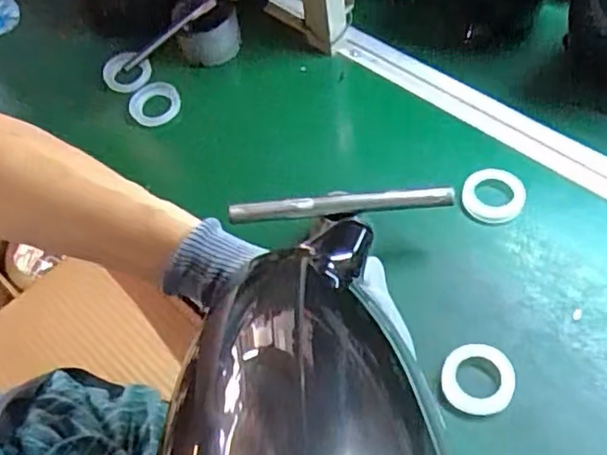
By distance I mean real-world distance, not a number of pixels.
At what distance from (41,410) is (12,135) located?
0.194m

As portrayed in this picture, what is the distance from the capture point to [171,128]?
757 mm

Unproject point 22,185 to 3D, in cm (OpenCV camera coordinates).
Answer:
(-17.0, -2.6, 38.7)

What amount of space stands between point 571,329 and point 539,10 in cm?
38.3

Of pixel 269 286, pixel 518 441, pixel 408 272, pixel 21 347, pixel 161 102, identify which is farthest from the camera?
pixel 161 102

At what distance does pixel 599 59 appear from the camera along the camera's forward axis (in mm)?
704

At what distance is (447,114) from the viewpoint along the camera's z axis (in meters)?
0.706

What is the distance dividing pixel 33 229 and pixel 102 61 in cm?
47.2

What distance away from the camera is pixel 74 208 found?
38.8 centimetres

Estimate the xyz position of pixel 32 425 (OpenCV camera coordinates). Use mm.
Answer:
(-183, 134, 431)

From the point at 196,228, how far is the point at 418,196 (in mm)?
257

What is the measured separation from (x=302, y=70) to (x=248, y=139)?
0.347 feet

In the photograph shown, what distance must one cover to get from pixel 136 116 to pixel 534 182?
0.456 meters

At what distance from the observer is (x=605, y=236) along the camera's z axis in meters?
0.592

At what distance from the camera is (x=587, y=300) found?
0.562 meters

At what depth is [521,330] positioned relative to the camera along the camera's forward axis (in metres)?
0.554

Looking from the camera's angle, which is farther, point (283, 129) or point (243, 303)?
point (283, 129)

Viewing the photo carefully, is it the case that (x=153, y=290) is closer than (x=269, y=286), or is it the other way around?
(x=269, y=286)

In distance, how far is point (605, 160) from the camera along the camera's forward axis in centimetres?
63.3

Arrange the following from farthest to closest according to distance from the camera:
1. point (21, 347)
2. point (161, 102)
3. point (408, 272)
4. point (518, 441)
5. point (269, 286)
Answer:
point (161, 102)
point (21, 347)
point (408, 272)
point (518, 441)
point (269, 286)

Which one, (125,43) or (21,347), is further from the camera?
(125,43)

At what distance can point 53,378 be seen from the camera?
1.610ft

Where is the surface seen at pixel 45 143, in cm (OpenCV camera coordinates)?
(-16.3, -5.3, 40.5)
